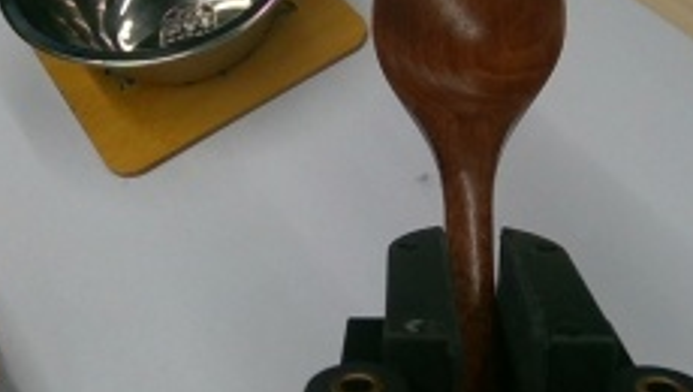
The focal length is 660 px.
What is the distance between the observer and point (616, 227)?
262 mm

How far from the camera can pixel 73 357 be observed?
0.863ft

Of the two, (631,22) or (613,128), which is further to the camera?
(631,22)

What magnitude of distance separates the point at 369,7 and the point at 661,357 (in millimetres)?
220

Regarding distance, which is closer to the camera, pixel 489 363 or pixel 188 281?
pixel 489 363

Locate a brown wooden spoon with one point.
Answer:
(468, 13)

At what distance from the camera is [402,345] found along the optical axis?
7.4 cm

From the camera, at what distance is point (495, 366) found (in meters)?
0.090

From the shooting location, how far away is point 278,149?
0.996 ft

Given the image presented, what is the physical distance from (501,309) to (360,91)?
233 millimetres

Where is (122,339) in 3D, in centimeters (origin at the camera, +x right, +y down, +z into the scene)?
(-8.8, 5.7, 26.4)

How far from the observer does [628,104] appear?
29.4 centimetres

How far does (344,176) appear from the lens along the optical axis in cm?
29.2

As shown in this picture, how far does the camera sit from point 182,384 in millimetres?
251

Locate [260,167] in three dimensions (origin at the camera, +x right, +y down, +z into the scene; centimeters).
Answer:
(-3.8, -1.2, 29.9)

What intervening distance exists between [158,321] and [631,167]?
0.685 ft

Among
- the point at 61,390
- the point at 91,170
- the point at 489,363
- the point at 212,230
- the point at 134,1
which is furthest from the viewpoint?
the point at 134,1

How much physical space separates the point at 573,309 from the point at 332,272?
195 millimetres
